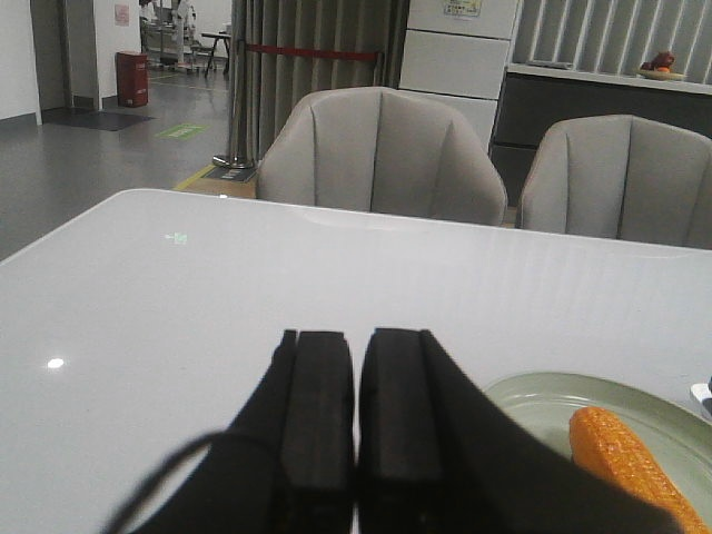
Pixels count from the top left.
### Which sits further from the lens, the corn @ column 625, row 465 or the plate @ column 546, row 402?
A) the plate B) the corn
A)

### Can you see whether pixel column 542, row 176 or pixel column 412, row 284 is farther from the camera?
A) pixel column 542, row 176 B) pixel column 412, row 284
A)

### In this image, is pixel column 290, row 129 over 200 cm away from the camera?
A) No B) Yes
A)

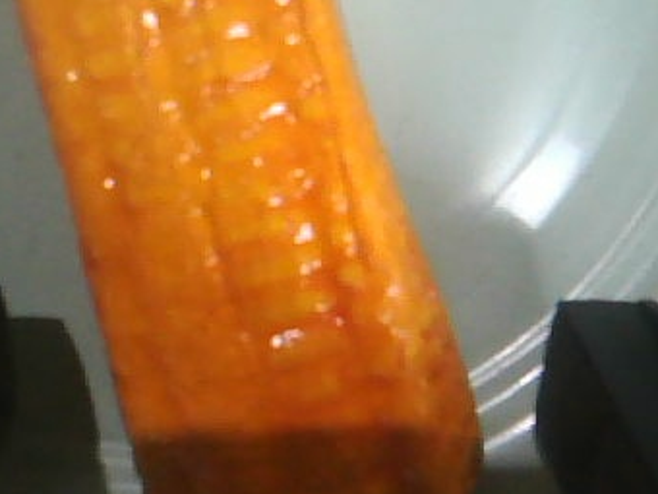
### Which sits further from the lens, pixel column 20, row 227 or the corn @ column 231, row 221?
A) pixel column 20, row 227 B) the corn @ column 231, row 221
A)

### Can you see whether pixel column 568, row 223 or pixel column 29, row 4 is farther from the camera?
A) pixel column 29, row 4 B) pixel column 568, row 223
B)

### In this image, is pixel column 256, row 159 over 20 cm away from the camera?
A) Yes B) No
B)

